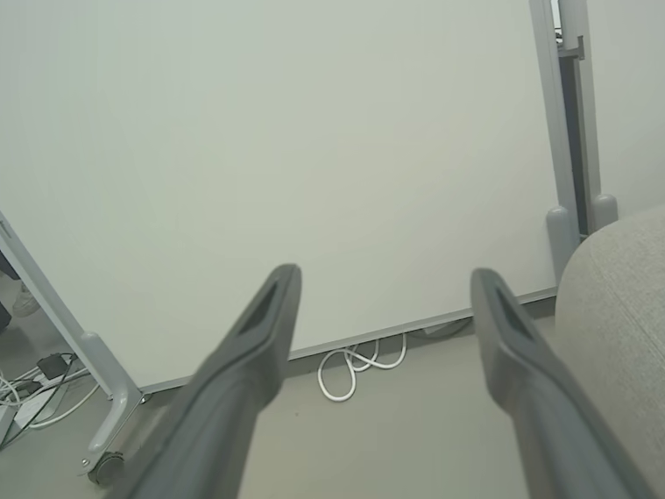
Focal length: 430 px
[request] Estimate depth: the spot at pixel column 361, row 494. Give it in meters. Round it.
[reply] 0.64
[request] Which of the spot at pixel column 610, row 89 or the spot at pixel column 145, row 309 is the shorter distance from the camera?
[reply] spot at pixel column 610, row 89
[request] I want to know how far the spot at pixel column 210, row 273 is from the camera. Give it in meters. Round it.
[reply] 0.84
